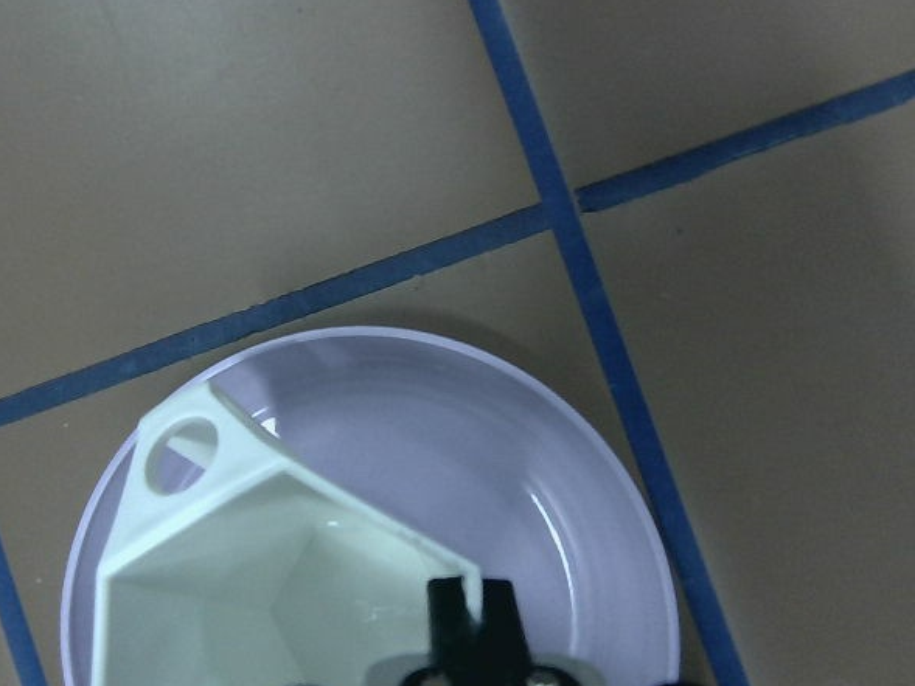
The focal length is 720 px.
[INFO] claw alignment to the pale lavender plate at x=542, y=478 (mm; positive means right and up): 28, 8
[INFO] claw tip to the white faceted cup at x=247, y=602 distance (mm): 76
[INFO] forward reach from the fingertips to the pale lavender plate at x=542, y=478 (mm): 80
